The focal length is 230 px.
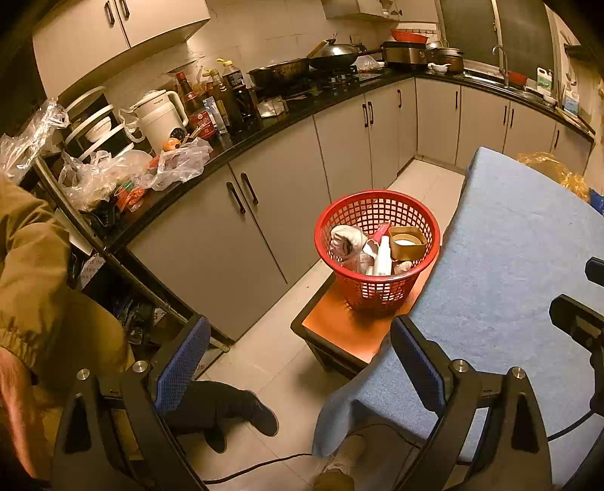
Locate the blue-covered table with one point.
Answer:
(510, 264)

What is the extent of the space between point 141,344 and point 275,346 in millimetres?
592

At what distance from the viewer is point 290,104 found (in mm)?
788

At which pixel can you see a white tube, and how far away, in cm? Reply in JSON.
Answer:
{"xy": [383, 257], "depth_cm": 36.3}

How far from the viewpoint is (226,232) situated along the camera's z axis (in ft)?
2.438

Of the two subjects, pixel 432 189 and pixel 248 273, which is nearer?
pixel 248 273

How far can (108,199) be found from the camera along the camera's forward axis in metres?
0.464

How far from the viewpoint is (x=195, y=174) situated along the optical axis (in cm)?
55.4

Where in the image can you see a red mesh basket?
[378,212]

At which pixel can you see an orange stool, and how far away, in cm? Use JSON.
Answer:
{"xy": [351, 325], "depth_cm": 44.1}

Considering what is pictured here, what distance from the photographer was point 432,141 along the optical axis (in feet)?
4.815

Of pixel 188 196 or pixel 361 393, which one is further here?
pixel 188 196

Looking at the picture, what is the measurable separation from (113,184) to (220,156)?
33.4 cm

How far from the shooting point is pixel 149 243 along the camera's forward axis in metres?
0.557

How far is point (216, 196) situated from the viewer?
0.657 m

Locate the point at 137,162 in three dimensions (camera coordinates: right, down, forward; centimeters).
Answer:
(-49.8, -27.1, 54.3)

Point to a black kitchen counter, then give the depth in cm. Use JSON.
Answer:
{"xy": [264, 125], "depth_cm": 67.4}

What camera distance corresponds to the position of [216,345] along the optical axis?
949mm

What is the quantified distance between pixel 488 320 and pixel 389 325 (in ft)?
0.729

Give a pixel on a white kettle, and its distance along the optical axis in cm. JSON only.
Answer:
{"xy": [162, 117], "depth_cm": 60.2}

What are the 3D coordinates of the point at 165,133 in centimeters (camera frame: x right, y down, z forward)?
(-47.1, -41.3, 63.8)

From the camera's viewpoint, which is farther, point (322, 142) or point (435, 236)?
point (322, 142)

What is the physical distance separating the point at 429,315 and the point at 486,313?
0.286ft
